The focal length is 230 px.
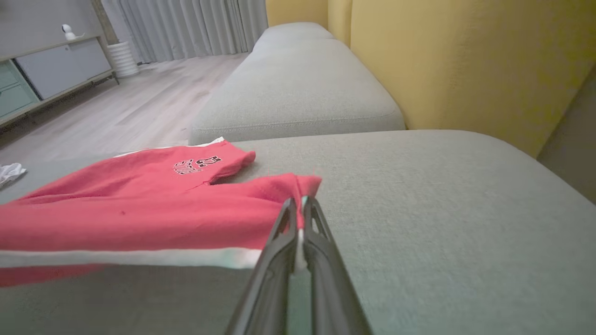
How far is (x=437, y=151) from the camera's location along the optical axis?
0.332m

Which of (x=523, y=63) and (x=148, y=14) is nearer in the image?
(x=523, y=63)

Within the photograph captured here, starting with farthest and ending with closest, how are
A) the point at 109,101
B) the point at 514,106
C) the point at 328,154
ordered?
1. the point at 109,101
2. the point at 514,106
3. the point at 328,154

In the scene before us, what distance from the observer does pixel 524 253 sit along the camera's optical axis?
19.6cm

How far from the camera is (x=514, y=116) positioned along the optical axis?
468 mm

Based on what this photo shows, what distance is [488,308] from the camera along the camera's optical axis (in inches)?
6.52

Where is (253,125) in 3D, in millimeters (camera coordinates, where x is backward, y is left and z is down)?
(-550, 106, -145)

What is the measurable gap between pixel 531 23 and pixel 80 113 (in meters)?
2.681

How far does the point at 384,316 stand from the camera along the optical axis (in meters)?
0.167

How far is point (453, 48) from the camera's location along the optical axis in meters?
0.430

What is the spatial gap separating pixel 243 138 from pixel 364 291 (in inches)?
18.19

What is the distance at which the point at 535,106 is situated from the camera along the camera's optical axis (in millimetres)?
454

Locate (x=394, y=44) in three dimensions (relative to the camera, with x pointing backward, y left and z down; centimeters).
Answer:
(-66.7, -28.5, -41.9)

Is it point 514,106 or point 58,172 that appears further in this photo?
point 514,106

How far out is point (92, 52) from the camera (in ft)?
7.055

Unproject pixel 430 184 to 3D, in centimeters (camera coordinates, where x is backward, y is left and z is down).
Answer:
(-27.2, -15.8, -0.1)

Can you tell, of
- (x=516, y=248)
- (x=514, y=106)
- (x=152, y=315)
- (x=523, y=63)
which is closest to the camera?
(x=152, y=315)

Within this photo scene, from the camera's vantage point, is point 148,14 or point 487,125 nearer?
point 487,125

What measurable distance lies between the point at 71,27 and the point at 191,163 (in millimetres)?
3382

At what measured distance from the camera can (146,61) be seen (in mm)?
3333

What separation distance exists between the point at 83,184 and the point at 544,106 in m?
0.819

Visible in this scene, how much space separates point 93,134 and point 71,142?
132mm

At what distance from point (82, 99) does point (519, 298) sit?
10.529 ft
